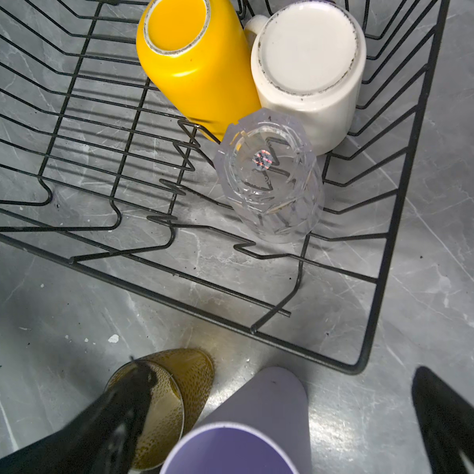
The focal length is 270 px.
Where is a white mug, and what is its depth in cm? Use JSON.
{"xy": [308, 48], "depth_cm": 18.5}
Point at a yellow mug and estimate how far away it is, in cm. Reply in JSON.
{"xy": [192, 50], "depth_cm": 18.1}
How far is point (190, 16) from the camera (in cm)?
18.5
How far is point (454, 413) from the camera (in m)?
0.07
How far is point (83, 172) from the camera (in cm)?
33.9
